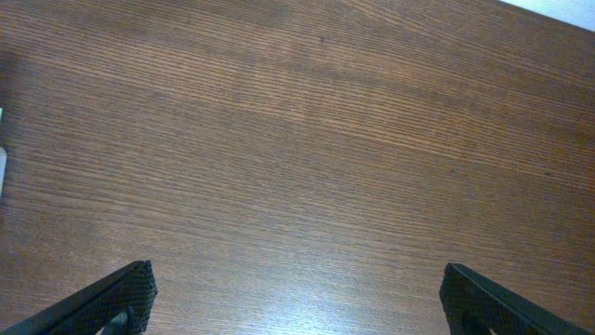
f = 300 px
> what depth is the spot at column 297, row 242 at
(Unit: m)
approx. 0.252 m
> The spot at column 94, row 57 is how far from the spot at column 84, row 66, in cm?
approx. 1.0 cm
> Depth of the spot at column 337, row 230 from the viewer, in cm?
approx. 25.8 cm
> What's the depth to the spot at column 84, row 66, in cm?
approx. 22.3 cm
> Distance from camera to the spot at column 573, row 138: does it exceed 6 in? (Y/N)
Y
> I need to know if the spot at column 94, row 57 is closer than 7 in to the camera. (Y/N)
N
